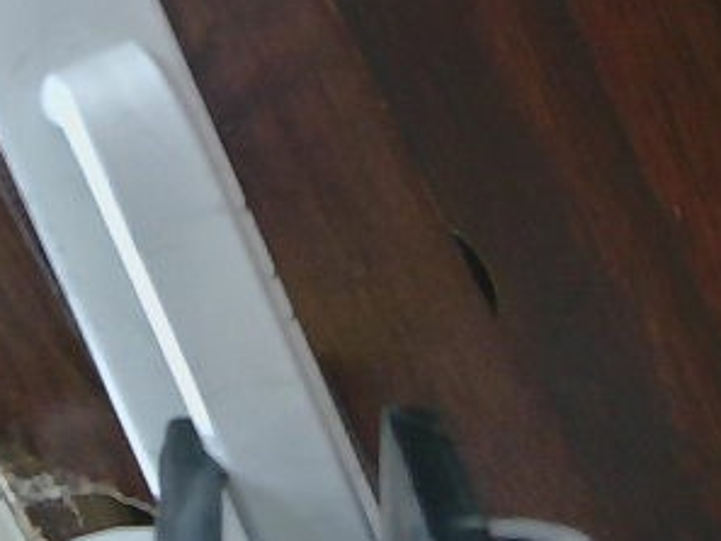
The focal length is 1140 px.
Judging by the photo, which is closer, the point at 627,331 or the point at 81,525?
the point at 81,525

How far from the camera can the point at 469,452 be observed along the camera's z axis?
0.603 ft

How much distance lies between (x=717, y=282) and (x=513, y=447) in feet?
0.324

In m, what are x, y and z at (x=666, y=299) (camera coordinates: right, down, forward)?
(0.067, 0.006, 0.262)

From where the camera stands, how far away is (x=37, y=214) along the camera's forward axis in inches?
5.80

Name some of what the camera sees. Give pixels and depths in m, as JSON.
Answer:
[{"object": "white bar", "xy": [159, 229], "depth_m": 0.131}]

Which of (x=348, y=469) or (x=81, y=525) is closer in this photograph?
(x=348, y=469)

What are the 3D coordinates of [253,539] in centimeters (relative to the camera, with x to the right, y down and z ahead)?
(-1.3, 3.2, 13.8)

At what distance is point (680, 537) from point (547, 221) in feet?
0.250

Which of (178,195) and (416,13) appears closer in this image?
(178,195)

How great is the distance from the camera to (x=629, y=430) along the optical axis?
26.2 centimetres

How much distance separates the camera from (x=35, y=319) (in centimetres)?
16.1

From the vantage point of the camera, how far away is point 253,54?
16.7cm

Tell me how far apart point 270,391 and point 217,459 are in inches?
0.41

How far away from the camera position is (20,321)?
0.160 meters

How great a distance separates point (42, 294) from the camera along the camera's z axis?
0.529ft

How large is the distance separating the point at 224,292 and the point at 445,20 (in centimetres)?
13.0

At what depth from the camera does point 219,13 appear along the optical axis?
0.165 metres
